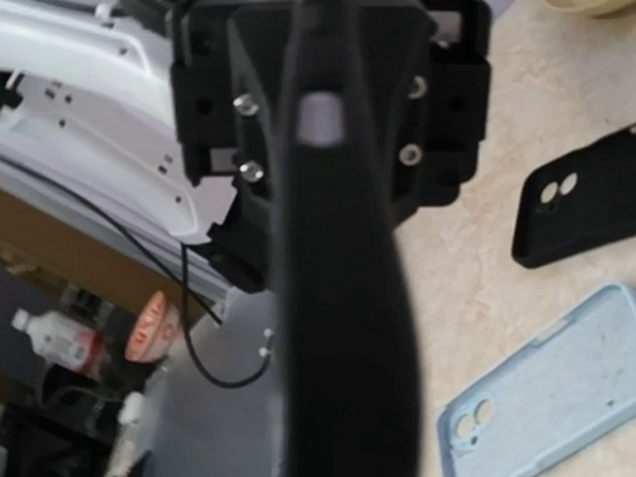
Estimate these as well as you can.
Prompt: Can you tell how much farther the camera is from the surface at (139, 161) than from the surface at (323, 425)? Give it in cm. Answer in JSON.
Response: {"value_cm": 47.5}

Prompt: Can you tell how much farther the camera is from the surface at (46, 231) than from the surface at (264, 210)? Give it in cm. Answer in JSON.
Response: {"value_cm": 153.0}

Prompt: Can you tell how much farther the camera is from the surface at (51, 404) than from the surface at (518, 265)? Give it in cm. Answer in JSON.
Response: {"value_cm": 281.2}

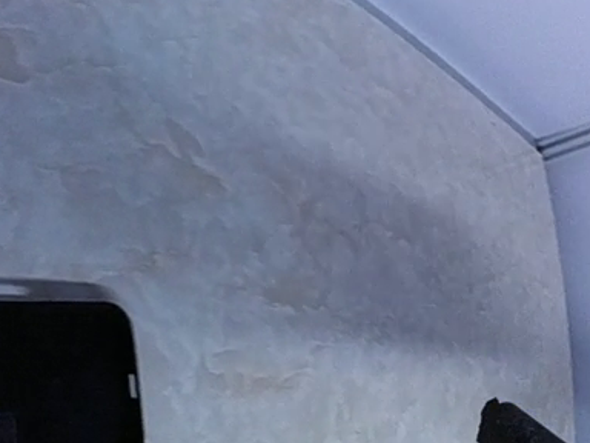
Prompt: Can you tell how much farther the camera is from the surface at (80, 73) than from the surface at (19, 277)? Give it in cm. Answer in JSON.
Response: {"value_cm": 4.2}

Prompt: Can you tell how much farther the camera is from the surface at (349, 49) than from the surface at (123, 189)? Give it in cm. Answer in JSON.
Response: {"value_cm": 18.5}

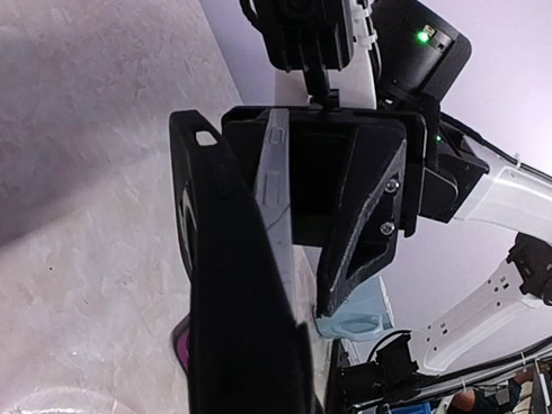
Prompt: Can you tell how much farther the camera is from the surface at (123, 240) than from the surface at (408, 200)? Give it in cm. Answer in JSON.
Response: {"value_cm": 5.5}

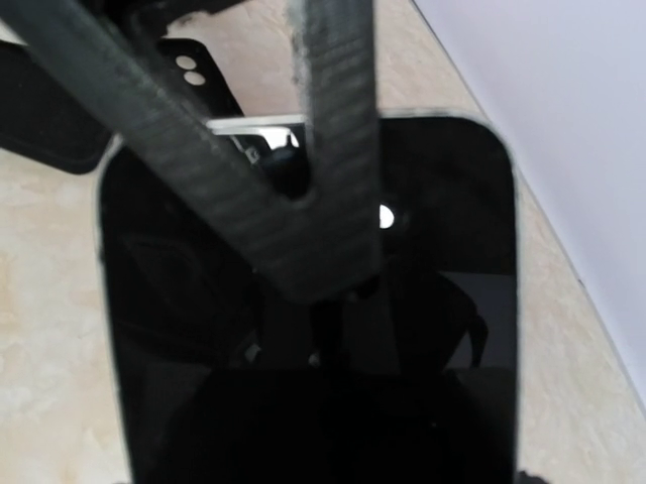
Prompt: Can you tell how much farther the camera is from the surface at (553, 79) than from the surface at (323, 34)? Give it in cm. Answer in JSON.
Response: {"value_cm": 44.6}

